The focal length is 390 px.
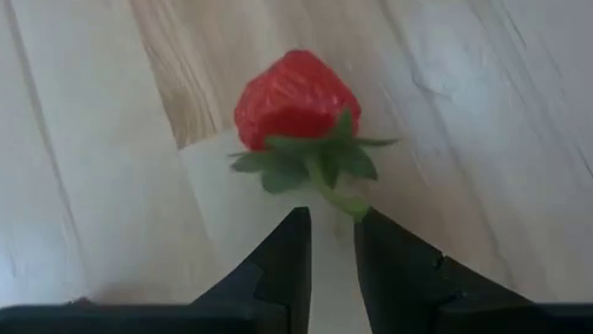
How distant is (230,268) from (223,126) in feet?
0.146

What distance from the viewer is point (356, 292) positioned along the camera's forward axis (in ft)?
0.380

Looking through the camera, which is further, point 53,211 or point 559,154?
point 53,211

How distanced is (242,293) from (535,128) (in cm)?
9.5

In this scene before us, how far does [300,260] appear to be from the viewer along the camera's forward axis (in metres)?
0.075

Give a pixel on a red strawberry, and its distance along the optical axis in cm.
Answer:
(297, 104), 9.4 cm

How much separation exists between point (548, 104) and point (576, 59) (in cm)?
1.5

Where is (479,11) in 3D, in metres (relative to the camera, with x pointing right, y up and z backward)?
(0.054, 0.046, -0.114)

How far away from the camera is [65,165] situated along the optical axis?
0.444ft

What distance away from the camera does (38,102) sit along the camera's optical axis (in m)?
0.139

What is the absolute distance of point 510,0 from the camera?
0.113 metres

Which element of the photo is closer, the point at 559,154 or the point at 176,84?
the point at 559,154

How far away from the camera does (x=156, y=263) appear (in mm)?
127

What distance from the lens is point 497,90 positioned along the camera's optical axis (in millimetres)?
112

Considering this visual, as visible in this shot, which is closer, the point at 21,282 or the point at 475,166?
the point at 475,166

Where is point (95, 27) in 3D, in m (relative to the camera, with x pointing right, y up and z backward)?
(-0.071, 0.049, -0.137)

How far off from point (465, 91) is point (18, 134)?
151 millimetres

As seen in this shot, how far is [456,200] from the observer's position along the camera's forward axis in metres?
0.113
